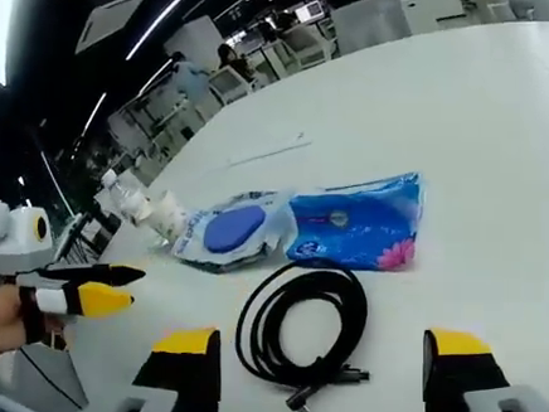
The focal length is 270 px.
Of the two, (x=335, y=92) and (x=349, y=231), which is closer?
(x=349, y=231)

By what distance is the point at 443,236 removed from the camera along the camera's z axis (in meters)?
0.19

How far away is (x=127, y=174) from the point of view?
7.097 ft

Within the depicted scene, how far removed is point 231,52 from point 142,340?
328.7cm

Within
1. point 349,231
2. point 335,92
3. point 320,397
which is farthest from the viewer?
point 335,92

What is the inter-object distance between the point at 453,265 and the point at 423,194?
8.7 centimetres

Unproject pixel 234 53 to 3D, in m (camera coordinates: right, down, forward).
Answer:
(-0.549, -1.865, 2.881)

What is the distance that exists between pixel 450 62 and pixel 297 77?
23.06 inches

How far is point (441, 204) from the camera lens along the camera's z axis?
0.21m

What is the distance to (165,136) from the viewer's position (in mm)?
4839

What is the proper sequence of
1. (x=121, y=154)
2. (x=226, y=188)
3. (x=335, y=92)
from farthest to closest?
1. (x=121, y=154)
2. (x=335, y=92)
3. (x=226, y=188)

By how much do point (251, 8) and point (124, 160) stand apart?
391.6 cm

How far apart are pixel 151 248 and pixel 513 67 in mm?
791

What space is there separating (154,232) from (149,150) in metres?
4.85

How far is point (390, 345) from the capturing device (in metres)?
0.15

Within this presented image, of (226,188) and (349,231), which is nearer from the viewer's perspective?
(349,231)

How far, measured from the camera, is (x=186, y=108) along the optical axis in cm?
431.6

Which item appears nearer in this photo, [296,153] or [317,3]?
[296,153]

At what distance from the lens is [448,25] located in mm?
2876

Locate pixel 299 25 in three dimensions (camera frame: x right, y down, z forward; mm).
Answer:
(175, -1818, 2237)

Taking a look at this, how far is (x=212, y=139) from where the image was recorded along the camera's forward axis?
2.822ft

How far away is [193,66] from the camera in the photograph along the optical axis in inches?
129.41

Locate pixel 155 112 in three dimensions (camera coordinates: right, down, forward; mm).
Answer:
(-2606, -1975, 5074)
